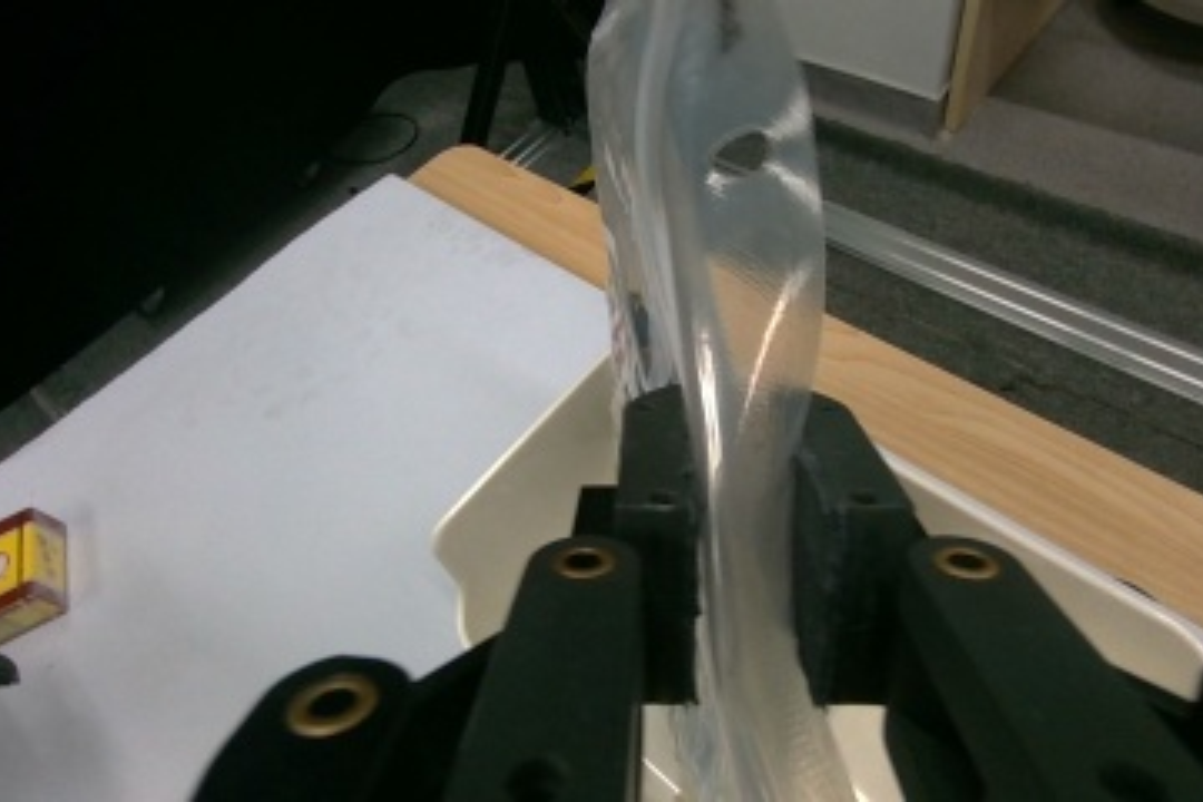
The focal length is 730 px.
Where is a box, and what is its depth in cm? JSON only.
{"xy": [15, 549], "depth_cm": 37.3}
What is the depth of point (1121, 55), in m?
1.405
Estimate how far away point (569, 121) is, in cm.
159.3
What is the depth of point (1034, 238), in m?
1.197
